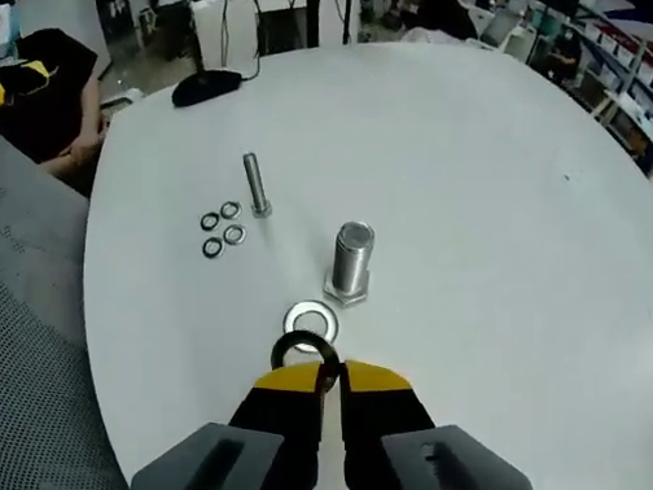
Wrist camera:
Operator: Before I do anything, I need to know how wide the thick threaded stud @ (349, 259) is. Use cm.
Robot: 1.9
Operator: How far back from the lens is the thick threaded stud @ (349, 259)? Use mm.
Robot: 142
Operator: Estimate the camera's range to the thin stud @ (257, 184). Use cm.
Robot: 19.6
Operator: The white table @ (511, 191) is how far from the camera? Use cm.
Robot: 25.3
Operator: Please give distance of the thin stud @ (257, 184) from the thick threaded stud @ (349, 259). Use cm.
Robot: 9.7
